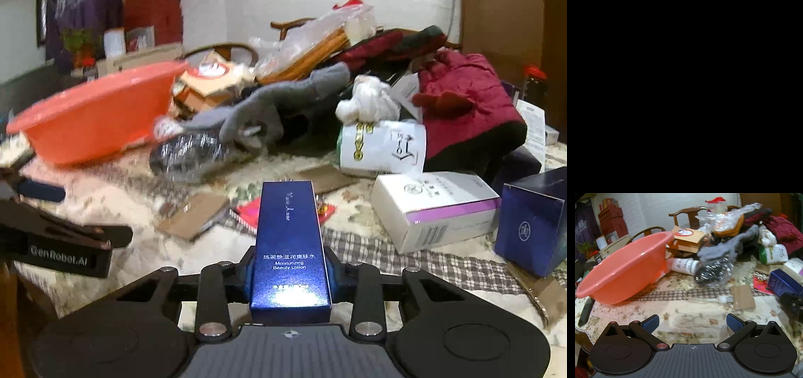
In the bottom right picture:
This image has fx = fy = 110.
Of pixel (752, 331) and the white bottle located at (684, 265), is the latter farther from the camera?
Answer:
Yep
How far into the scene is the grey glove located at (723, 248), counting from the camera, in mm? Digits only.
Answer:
236
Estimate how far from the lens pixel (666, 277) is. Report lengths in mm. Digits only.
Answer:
293
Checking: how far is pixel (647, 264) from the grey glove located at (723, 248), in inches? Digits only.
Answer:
7.0
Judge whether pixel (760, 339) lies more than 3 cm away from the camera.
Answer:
Yep
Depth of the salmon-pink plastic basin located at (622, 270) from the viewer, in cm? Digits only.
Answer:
14.7
